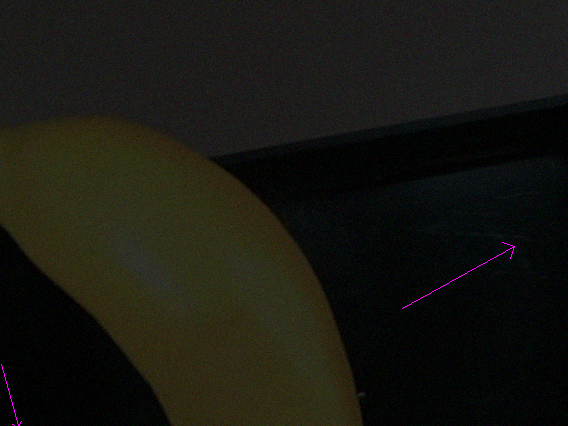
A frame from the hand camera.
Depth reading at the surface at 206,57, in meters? 0.328 meters.
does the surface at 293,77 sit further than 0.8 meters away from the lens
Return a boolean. False
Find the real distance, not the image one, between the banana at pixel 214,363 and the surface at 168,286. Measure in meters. 0.016 meters.
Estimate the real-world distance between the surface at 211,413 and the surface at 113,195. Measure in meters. 0.042 meters.
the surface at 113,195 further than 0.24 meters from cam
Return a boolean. False
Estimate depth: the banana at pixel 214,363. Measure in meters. 0.116 meters.
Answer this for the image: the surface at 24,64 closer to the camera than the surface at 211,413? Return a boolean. False
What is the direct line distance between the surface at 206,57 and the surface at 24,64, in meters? 0.085 meters.
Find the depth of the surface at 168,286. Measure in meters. 0.115 meters.
